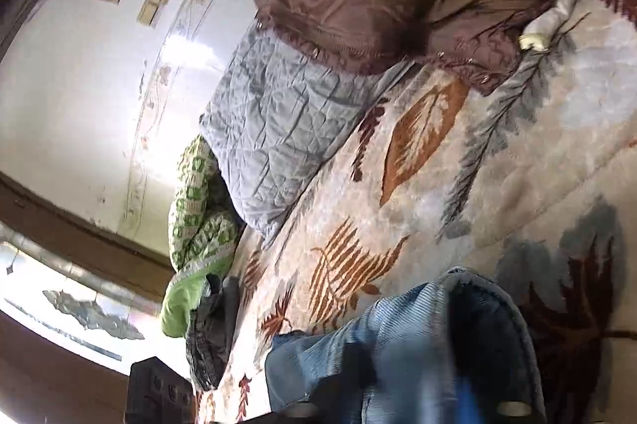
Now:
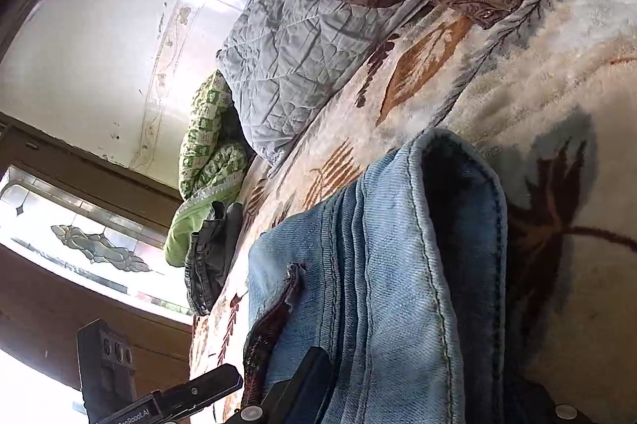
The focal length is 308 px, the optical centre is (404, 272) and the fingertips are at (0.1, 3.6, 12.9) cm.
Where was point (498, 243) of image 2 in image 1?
[528, 372]
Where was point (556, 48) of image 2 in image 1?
[567, 123]
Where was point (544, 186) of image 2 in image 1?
[578, 289]
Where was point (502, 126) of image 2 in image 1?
[526, 220]
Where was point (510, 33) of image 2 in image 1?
[513, 102]
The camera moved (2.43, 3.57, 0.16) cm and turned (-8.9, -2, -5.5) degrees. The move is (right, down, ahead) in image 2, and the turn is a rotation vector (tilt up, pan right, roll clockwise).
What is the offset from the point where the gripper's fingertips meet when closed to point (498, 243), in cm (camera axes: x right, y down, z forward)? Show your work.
Same point in image 1: (528, 372)
Lens distortion: too large to triangulate
Depth by eye ≈ 11.0 cm
Right of the camera ≈ 3.5 cm
Down from the camera ≈ -1.1 cm
From the fingertips = (right, down, depth) − fingertips = (3.5, -1.1, 11.0) − (0.1, 3.6, 12.9) = (3.4, -4.7, -1.9) cm
If I closed now, would that point be between the fingertips? no
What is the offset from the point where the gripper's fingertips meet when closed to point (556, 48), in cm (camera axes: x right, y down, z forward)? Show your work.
Same point in image 1: (567, 123)
Lens distortion: too large to triangulate
Depth by eye ≈ 14.3 cm
Right of the camera ≈ 10.0 cm
Down from the camera ≈ -14.8 cm
From the fingertips = (right, down, depth) − fingertips = (10.0, -14.8, 14.3) − (0.1, 3.6, 12.9) = (9.9, -18.4, 1.4) cm
If I closed now, would that point be between the fingertips? no
